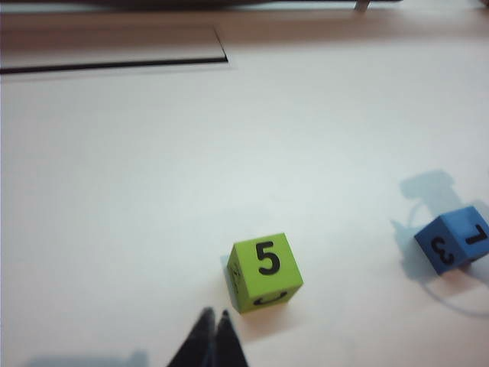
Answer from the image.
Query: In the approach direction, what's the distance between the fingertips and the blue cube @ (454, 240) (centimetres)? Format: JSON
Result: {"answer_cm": 22.1}
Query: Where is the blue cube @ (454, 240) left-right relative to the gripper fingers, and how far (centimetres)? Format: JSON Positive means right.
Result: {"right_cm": 21.5}
